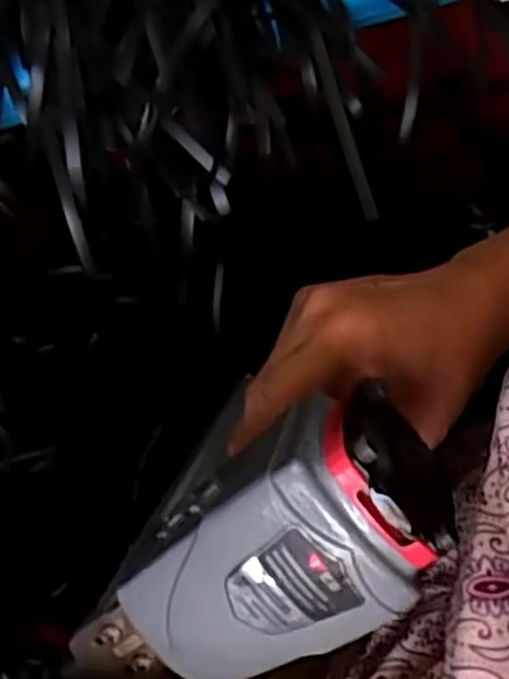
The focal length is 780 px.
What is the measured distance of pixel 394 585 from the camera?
8.91 inches

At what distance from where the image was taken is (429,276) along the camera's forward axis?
1.103 ft

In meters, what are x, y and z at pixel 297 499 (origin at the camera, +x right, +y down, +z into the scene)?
(0.012, 0.045, 0.222)

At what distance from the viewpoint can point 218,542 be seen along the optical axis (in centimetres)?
23.5

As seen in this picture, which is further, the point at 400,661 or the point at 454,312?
the point at 454,312

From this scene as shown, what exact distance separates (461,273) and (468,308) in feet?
0.09

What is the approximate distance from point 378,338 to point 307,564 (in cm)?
10.0

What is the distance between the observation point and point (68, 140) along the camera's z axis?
0.50 metres

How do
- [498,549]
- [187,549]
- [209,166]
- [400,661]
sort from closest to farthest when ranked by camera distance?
[498,549] < [187,549] < [400,661] < [209,166]

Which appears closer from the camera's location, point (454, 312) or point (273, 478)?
point (273, 478)

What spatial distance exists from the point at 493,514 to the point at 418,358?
0.287 ft

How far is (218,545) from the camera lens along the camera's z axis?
23.6 cm

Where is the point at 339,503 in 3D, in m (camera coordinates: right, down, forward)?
(0.024, 0.046, 0.221)

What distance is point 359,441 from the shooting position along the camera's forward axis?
0.723ft

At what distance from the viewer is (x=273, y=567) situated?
0.23 m

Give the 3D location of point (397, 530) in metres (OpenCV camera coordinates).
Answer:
(0.041, 0.054, 0.222)

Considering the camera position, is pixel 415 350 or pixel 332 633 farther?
pixel 415 350

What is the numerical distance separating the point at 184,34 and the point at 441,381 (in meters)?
0.28

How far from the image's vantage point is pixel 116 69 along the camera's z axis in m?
0.48

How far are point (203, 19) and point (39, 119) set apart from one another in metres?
0.13

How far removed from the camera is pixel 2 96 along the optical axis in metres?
0.51

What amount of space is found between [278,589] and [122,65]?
0.36 m

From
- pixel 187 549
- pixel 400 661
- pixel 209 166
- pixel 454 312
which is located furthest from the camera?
pixel 209 166
